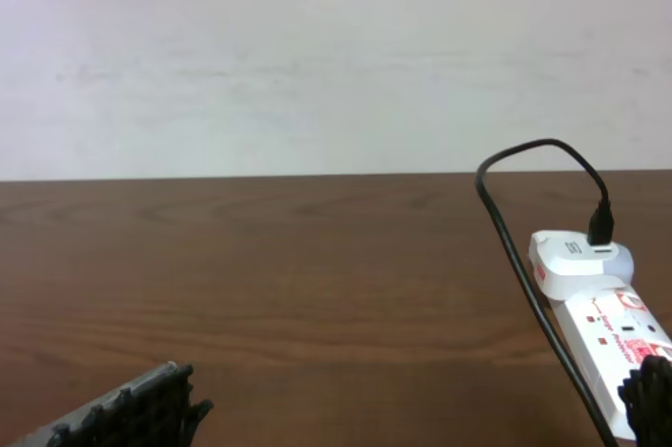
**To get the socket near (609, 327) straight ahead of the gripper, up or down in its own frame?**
Down.

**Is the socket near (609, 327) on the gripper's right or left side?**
Right.

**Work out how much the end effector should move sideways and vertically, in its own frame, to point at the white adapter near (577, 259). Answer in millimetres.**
133 mm right, 80 mm down.

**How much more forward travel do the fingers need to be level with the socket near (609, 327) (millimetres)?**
190 mm.

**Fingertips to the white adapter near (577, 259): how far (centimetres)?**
27.7 cm.

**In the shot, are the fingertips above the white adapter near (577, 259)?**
No.

